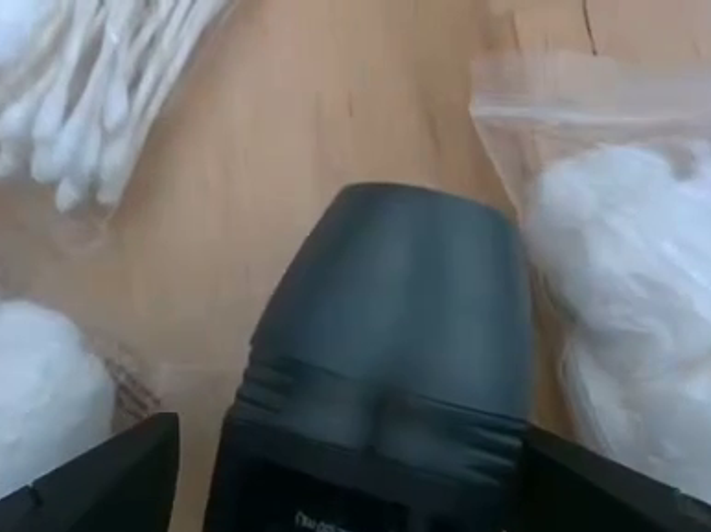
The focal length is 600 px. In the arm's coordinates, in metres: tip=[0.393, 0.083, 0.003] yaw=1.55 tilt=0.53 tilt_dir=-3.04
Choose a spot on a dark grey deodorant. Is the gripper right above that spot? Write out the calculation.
Dark grey deodorant: pixel (372, 385)
Where the gripper would land: (347, 436)
Gap right in the picture ≈ 0.003 m
Gap up in the picture ≈ 0.007 m
Picture right, in the arm's axes = (cos(yaw), sin(yaw)) = (cos(1.55), sin(1.55)) = (0.021, 1.000)
Picture up, in the arm's axes = (-sin(yaw), cos(yaw)) = (-1.000, 0.021)
Move = gap right · picture right + gap up · picture up = 0.003 · (0.021, 1.000) + 0.007 · (-1.000, 0.021) = (-0.007, 0.003) m
New position = tip + move = (0.393, 0.083) + (-0.007, 0.003) = (0.386, 0.086) m
Length of the move = √((-0.007)² + 0.003²) = 0.008 m
Lined up (within 0.02 m)? 0.008 < 0.02, so yes
